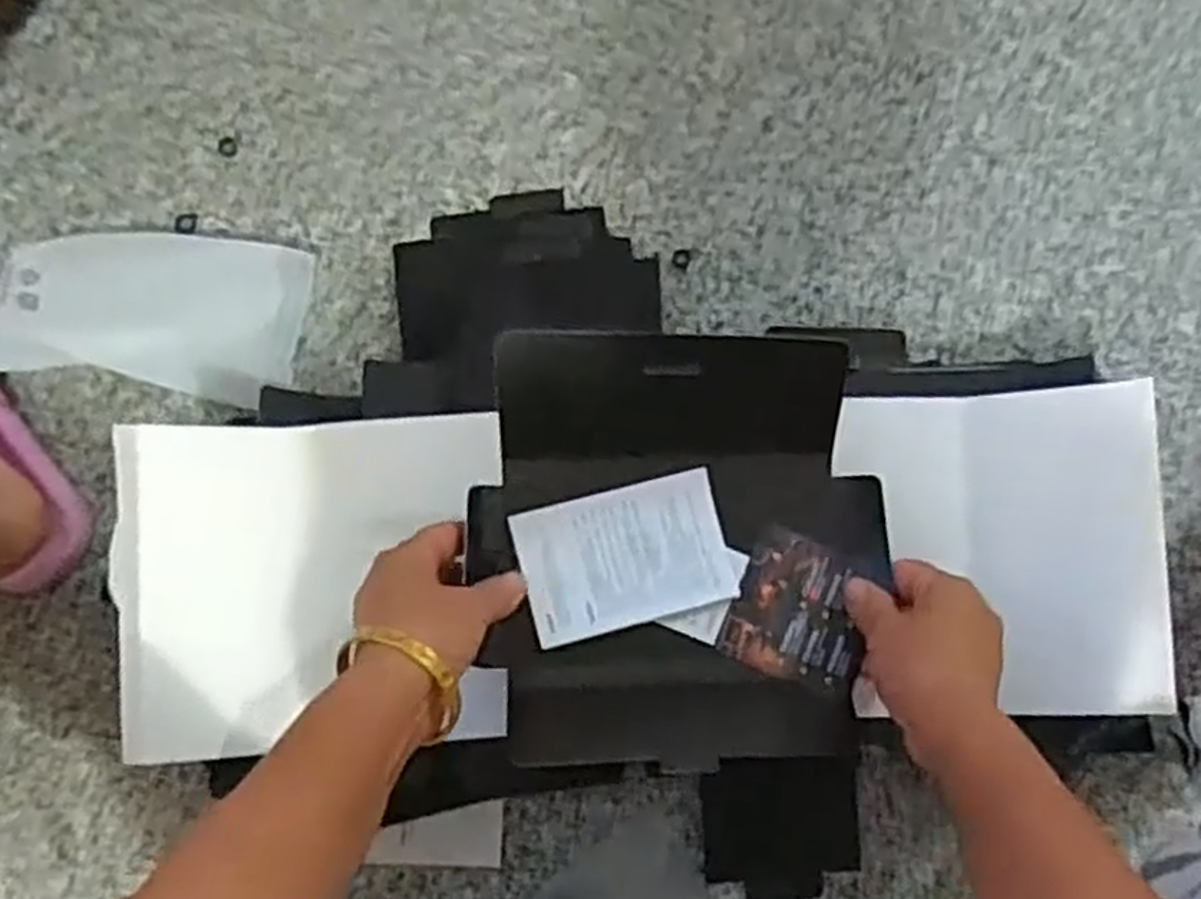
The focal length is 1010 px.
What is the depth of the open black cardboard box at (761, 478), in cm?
51.5
